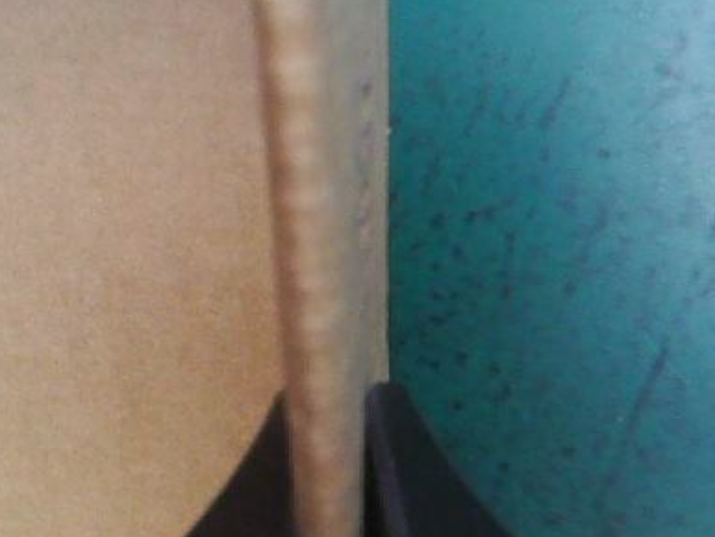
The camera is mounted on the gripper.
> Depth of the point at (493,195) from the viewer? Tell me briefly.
Around 24.2 centimeters.
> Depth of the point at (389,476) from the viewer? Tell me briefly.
Around 9.5 centimeters.
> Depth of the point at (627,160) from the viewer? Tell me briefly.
Around 23.0 centimeters.
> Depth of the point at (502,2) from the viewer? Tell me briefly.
Around 24.4 centimeters.
